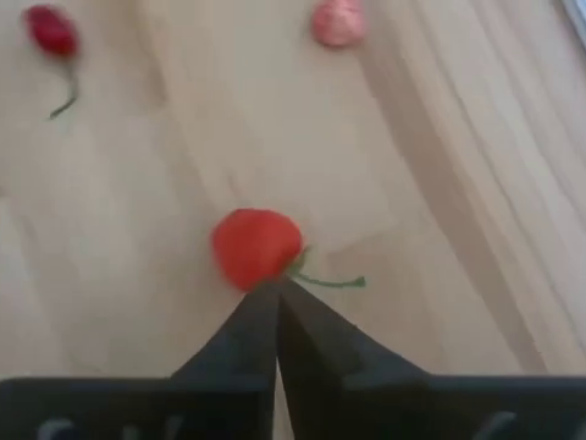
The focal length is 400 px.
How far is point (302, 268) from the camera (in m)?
0.204
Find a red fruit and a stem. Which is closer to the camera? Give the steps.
Red fruit: pixel (258, 237), depth ≈ 18.0 cm
Stem: pixel (70, 73), depth ≈ 20.3 cm
Compare the depths: 18.0 < 20.3
Closer: red fruit
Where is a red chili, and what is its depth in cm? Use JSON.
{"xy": [51, 28], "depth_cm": 18.9}
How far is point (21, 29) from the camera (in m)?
0.203
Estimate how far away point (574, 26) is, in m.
0.251
